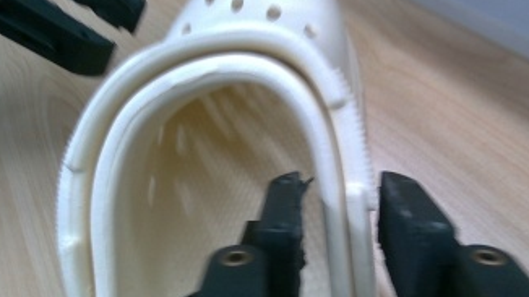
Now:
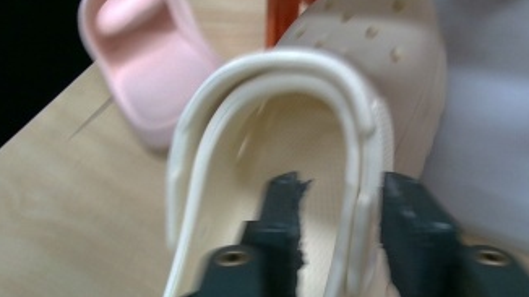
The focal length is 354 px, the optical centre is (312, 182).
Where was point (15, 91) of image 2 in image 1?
out of view
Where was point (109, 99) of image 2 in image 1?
out of view
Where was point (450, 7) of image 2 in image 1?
out of view
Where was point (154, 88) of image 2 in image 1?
out of view
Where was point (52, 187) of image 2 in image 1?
out of view
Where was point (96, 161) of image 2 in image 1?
out of view
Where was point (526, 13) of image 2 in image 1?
out of view
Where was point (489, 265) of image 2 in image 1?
on the gripper
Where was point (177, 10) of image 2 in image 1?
out of view
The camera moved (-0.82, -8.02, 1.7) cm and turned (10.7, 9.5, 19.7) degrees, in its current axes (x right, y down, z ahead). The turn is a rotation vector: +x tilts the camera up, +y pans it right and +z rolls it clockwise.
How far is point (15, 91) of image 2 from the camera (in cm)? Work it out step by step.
Match in image 1: out of view, so can't triangulate
Depth ≈ 41.2 cm
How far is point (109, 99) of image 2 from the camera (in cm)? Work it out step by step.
Match in image 1: out of view, so can't triangulate
Depth ≈ 33.3 cm
